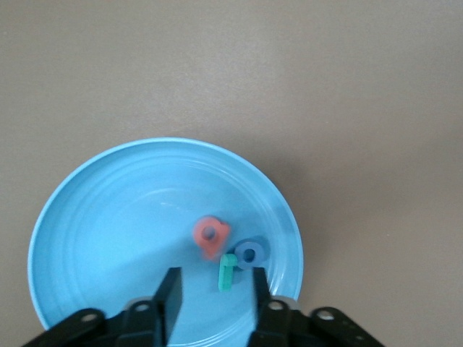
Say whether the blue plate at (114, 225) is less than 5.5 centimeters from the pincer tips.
no

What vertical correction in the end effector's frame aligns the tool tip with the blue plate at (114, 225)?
up: 2.0 centimeters

